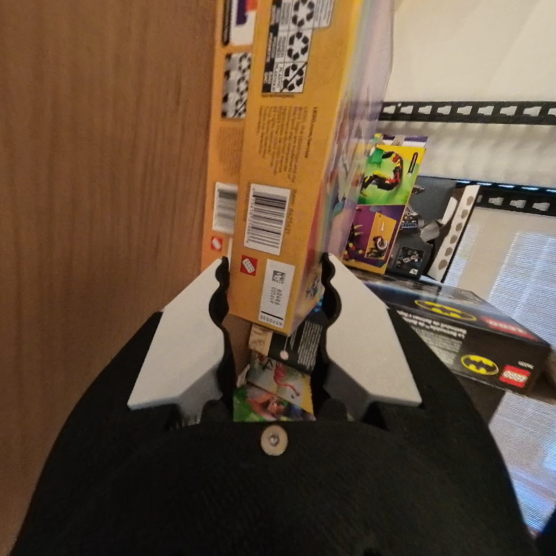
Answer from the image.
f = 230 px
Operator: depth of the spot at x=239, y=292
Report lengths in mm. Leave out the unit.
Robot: 140
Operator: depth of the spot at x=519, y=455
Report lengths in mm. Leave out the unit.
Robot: 463
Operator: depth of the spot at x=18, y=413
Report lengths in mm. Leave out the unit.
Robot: 104
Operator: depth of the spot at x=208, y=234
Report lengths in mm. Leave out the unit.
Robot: 175
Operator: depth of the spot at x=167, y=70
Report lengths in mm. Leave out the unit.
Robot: 121
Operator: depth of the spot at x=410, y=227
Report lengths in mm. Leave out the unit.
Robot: 339
